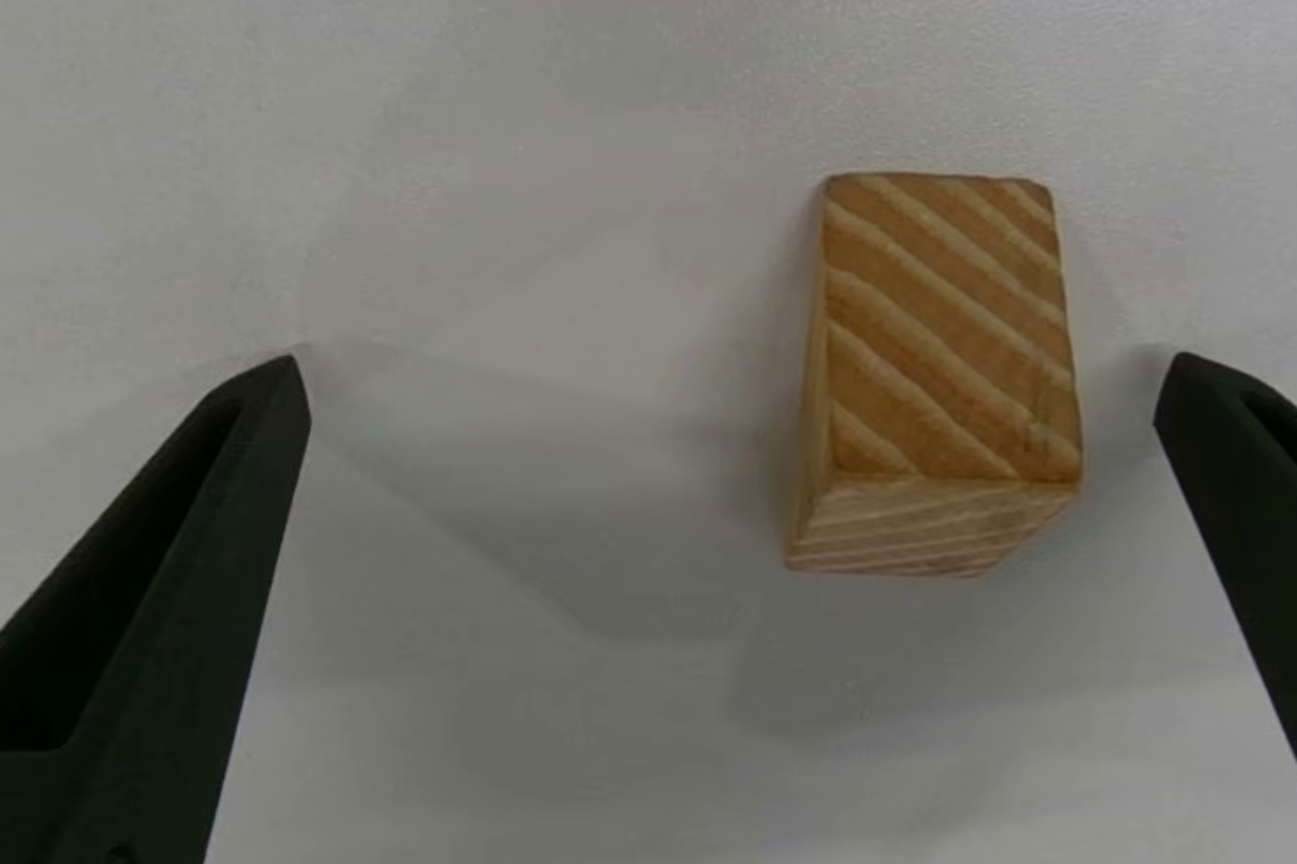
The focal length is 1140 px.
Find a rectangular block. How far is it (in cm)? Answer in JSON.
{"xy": [942, 440], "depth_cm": 10.8}
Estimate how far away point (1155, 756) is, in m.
0.15
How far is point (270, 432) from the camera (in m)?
0.11
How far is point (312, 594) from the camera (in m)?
0.14
